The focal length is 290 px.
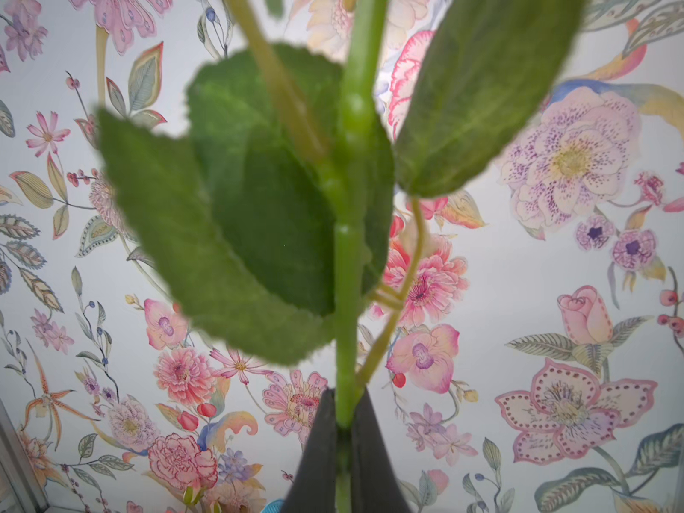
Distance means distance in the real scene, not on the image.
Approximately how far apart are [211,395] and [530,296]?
495mm

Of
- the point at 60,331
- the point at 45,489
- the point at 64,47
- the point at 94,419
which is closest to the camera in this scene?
the point at 64,47

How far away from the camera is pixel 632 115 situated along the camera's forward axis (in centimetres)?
27.6

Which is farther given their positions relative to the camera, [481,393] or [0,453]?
[0,453]

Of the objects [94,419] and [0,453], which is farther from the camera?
[0,453]

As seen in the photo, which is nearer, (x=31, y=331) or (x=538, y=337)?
(x=538, y=337)

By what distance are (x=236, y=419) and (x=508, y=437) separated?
41.4 cm

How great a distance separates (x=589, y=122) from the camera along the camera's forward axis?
0.933 feet

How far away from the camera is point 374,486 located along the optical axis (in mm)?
61

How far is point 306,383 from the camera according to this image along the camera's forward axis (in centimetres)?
44.0

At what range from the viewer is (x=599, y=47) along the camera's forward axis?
267 mm

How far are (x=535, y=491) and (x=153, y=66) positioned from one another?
740mm

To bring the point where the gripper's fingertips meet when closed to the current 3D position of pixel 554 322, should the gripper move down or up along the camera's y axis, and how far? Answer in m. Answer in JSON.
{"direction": "down", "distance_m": 0.026}

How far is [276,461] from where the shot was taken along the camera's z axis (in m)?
0.496

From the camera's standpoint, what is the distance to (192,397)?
49.7 centimetres

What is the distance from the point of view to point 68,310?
50.5 cm

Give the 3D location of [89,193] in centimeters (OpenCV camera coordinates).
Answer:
(-38.5, -9.0, 42.9)

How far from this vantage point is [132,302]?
468 mm

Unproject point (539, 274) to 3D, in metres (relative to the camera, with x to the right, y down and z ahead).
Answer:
(0.227, 0.018, 0.333)

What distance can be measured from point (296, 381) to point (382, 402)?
0.131m

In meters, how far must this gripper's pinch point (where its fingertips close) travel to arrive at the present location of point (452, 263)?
0.288

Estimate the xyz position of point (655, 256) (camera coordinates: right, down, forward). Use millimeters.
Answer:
(331, -1, 306)

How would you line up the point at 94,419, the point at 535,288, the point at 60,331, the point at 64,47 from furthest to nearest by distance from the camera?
the point at 94,419 > the point at 60,331 > the point at 64,47 > the point at 535,288

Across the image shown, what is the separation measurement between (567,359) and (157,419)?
65.6 cm

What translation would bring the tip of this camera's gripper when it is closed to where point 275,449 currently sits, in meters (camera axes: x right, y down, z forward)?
(-0.112, 0.252, 0.392)

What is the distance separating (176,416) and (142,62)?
0.526 metres

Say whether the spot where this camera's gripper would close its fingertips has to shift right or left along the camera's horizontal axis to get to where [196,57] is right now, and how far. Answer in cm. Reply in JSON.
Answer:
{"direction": "left", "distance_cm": 17.9}
